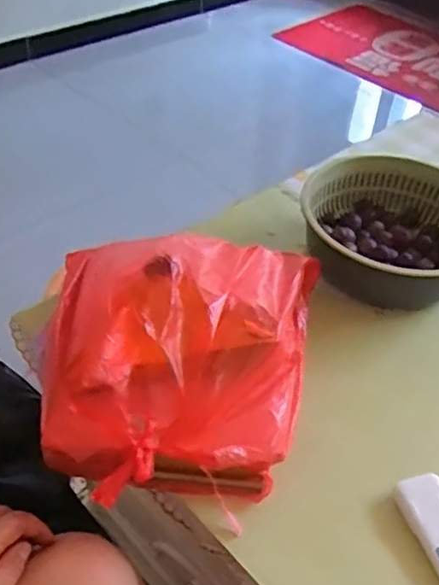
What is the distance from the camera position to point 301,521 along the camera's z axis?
0.54m

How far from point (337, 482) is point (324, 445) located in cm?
3.7

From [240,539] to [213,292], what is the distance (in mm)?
221

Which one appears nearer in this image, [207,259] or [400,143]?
[207,259]

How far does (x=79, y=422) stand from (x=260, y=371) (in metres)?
0.16

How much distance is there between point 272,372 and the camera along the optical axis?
56.0 centimetres

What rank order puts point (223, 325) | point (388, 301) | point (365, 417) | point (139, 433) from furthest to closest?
point (388, 301)
point (365, 417)
point (223, 325)
point (139, 433)

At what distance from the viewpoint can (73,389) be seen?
52.8cm

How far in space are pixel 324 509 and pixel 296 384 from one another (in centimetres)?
11.3

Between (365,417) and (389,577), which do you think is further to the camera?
(365,417)

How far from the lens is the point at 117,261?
0.59 meters

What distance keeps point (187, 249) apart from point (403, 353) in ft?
0.92

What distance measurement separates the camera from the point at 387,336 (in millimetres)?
726

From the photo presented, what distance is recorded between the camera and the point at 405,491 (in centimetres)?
53.4

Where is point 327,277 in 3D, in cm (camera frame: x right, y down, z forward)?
(13.4, -1.9, 78.2)

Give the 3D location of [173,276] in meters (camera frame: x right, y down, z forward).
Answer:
(-0.041, -0.014, 0.570)

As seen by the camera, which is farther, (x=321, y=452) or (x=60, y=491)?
(x=60, y=491)

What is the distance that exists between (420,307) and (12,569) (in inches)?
20.52

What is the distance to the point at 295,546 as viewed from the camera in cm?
53.0

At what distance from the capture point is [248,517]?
539 mm

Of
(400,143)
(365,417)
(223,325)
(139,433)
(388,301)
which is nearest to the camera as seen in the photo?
(139,433)

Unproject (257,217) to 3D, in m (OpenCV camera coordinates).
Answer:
(0.052, -0.102, 0.861)

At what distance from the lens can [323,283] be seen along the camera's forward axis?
78.4cm
